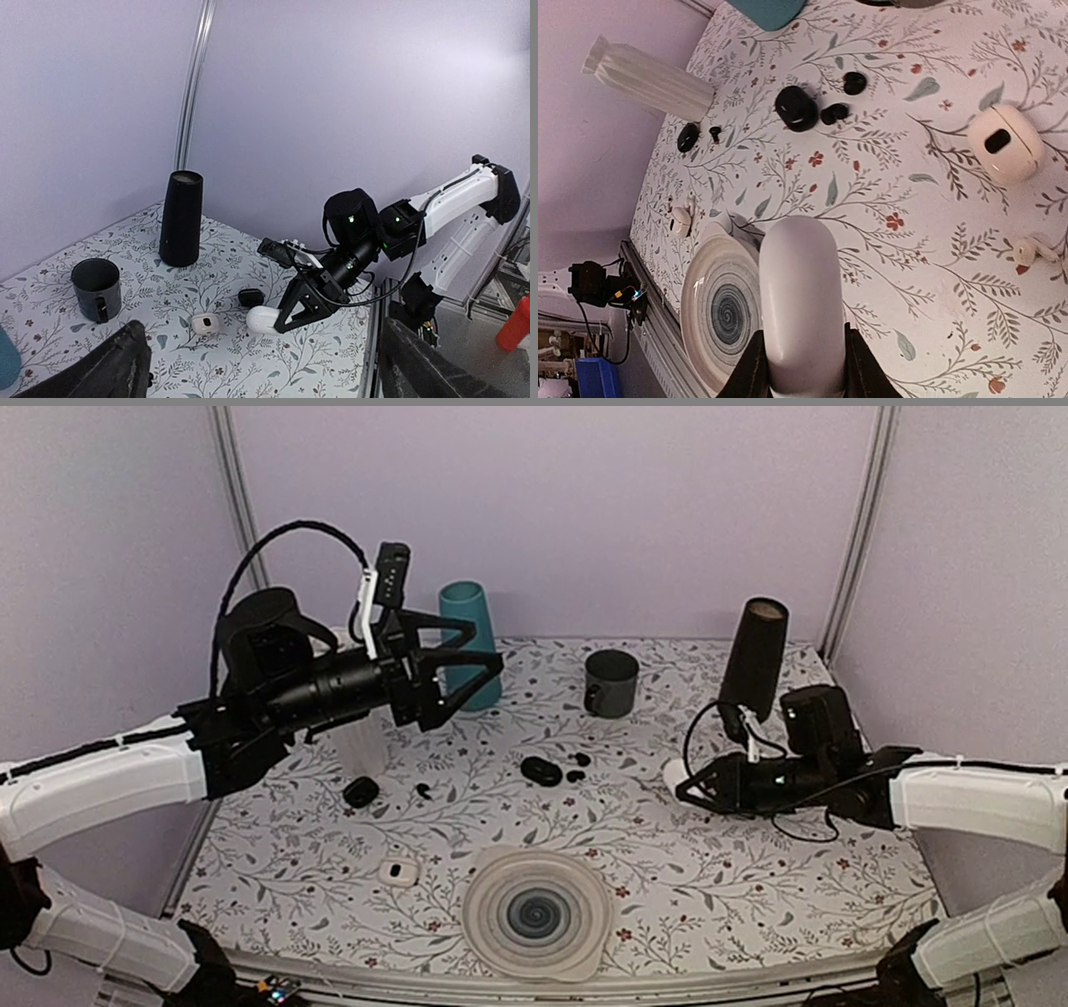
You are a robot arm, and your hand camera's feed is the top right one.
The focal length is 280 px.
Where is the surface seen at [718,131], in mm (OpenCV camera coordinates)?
(-133, -103, 421)

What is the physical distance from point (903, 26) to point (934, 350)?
0.290 metres

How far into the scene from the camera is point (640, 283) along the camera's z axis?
20.12 inches

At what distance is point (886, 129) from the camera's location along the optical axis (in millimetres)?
231

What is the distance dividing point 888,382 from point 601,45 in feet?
1.668

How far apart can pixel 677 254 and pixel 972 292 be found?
420 millimetres

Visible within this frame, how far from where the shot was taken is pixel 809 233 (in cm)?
7.8

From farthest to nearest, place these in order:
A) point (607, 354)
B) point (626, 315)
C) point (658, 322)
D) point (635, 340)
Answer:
point (607, 354)
point (626, 315)
point (635, 340)
point (658, 322)

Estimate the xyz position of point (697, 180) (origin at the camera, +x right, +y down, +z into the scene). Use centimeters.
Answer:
(-17.3, -2.7, 43.5)

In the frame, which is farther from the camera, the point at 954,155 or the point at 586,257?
the point at 586,257

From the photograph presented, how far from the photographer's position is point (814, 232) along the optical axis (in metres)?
0.079

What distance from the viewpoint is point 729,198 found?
14.20 inches

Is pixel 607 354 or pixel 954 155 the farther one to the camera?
pixel 607 354

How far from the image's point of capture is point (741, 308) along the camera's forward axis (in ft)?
0.922

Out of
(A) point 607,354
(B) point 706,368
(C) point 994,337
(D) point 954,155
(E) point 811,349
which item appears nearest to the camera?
(E) point 811,349

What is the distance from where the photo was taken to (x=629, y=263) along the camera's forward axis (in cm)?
59.7

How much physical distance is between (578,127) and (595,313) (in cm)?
54.5

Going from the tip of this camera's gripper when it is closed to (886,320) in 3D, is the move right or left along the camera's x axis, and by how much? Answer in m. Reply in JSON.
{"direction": "right", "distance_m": 0.060}

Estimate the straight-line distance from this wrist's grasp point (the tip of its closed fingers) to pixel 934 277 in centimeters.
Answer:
12.2

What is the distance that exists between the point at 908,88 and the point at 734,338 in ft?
1.002

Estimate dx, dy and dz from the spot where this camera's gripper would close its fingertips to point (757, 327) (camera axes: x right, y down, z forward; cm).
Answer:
(-4.8, 7.7, 16.6)

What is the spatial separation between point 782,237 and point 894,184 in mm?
159

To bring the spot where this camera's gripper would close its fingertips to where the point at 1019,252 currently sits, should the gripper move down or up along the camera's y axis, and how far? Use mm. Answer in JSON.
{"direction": "up", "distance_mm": 19}

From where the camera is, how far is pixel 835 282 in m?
0.075

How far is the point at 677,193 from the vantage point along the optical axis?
47.8 cm

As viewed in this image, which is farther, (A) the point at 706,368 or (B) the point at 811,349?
(A) the point at 706,368

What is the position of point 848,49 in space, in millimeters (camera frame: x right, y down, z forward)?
(49, -164, 283)
